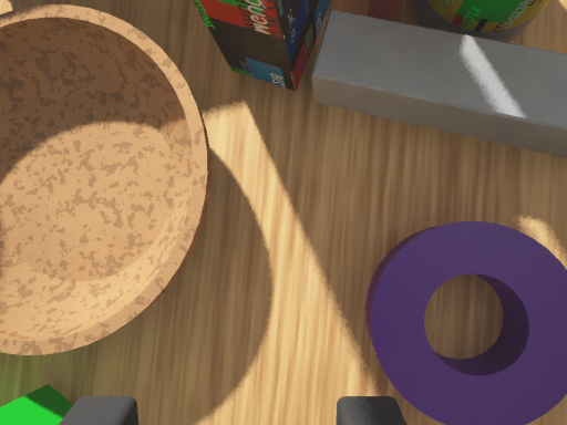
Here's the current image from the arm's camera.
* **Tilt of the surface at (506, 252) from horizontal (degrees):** 0
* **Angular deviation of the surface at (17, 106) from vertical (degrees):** 53
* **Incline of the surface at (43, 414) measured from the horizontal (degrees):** 90
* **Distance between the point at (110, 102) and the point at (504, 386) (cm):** 17.5
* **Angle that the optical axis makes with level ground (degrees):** 82
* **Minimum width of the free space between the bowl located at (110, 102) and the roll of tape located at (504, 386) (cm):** 6.1
